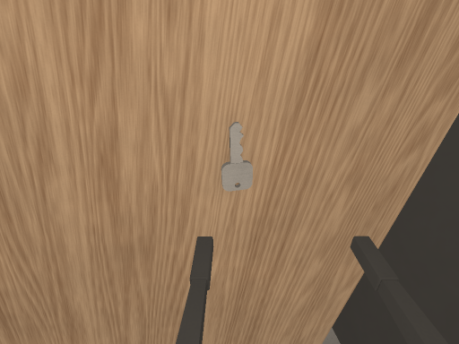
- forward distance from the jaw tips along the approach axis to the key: 2.4 in.
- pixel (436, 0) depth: 5.3 in.
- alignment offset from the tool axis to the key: 0.8 in to the left, then 0.4 in up.
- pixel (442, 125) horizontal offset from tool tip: 5.2 in to the right.
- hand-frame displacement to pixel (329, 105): 1.6 in to the right, then 1.7 in up, then 3.0 in forward.
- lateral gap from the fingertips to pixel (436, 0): 3.6 in to the right.
